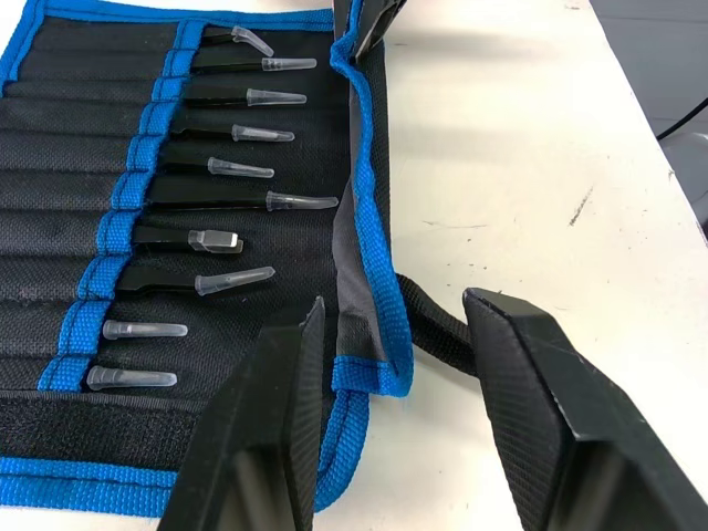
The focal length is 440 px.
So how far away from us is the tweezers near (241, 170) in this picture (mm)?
The tweezers near (241, 170) sits about 154 mm away.
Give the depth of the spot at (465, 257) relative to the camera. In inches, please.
6.4 in.
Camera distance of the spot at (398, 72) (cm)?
21.6 cm or so.
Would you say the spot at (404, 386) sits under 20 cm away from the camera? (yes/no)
yes
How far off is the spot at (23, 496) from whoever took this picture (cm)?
About 10.1 cm.
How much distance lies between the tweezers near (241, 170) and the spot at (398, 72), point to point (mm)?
Around 107 mm.
